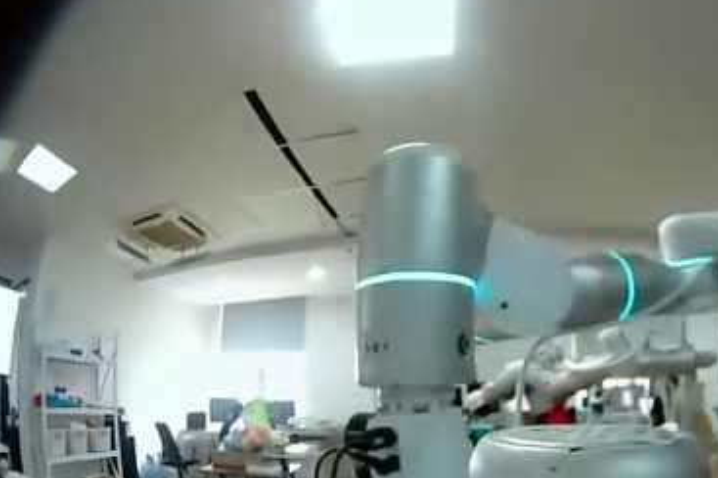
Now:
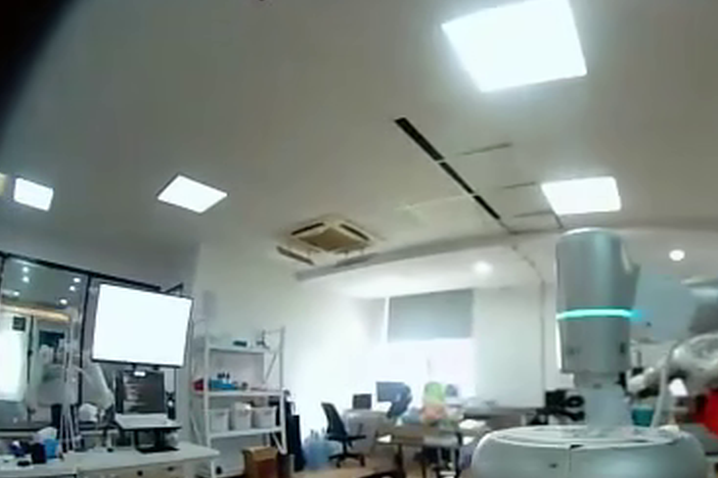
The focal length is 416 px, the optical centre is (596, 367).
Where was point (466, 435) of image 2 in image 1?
[293, 462]
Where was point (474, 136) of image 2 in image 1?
[321, 117]
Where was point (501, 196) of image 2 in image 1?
[341, 191]
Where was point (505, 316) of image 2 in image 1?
[337, 327]
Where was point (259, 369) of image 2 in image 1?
[94, 382]
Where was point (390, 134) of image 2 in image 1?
[237, 109]
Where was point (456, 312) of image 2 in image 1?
[289, 322]
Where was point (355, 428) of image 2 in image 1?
[189, 451]
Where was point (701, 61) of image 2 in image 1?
[577, 52]
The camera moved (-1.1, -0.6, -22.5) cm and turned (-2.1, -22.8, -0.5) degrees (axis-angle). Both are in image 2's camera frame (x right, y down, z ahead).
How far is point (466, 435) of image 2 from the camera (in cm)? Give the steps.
Same point in image 1: (293, 462)
Lens distortion: too large to triangulate
Depth ~ 241.7 cm
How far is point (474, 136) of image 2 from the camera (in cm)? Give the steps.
Same point in image 1: (321, 117)
Lens distortion: too large to triangulate
Depth ~ 231.6 cm
